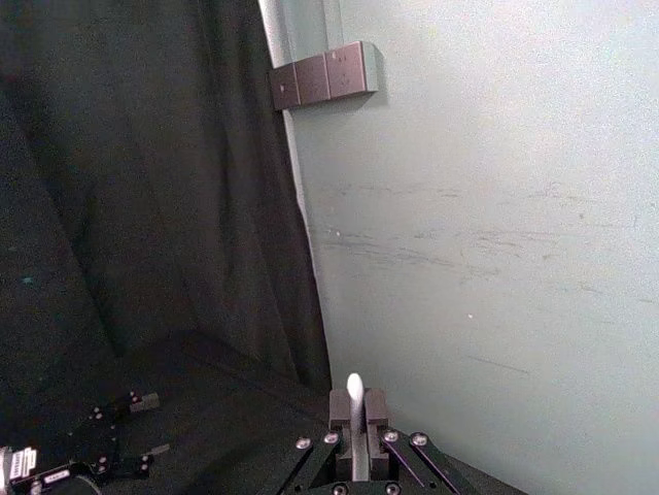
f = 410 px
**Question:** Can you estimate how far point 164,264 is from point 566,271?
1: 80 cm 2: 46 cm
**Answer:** 1

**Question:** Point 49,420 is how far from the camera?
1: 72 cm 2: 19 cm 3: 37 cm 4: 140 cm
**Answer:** 1

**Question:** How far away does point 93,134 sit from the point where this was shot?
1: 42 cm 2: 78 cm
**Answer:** 2

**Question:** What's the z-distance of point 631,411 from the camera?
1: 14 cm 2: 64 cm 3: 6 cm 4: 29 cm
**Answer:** 2

